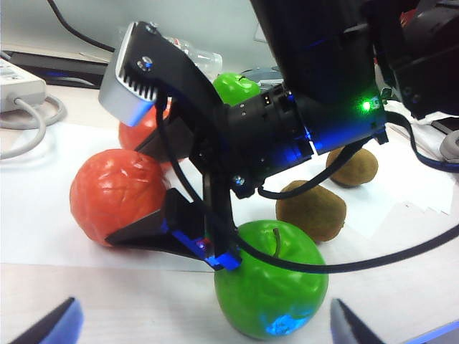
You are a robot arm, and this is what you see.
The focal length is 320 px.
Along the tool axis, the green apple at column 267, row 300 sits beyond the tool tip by 7.4 cm.
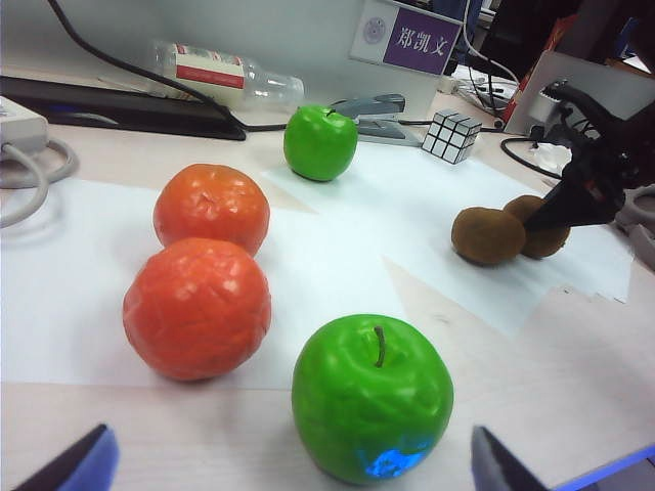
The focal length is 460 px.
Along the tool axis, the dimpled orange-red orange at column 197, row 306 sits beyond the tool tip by 11.8 cm.
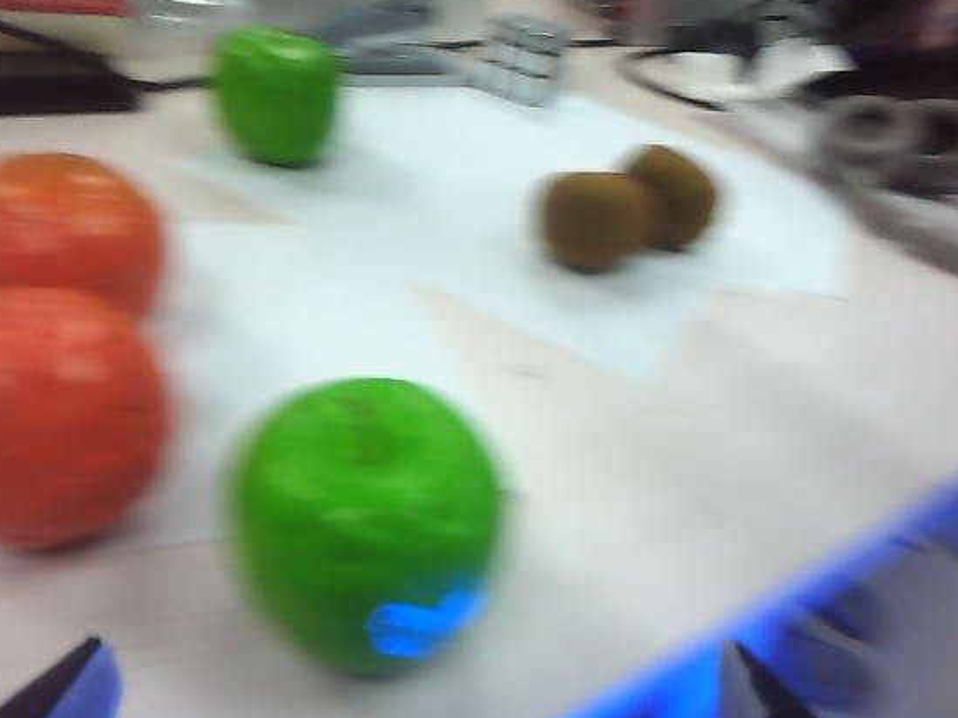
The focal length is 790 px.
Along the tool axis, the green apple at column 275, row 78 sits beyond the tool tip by 39.5 cm.
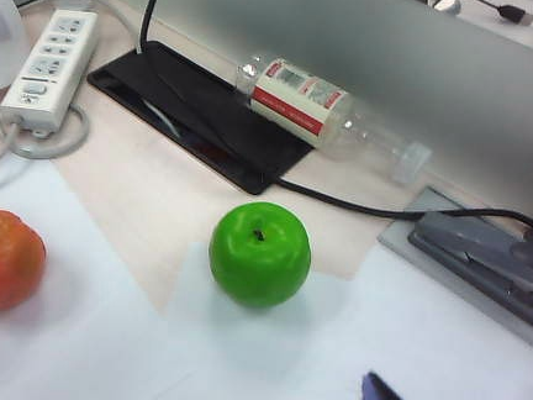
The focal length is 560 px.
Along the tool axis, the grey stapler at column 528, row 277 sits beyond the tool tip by 27.0 cm.
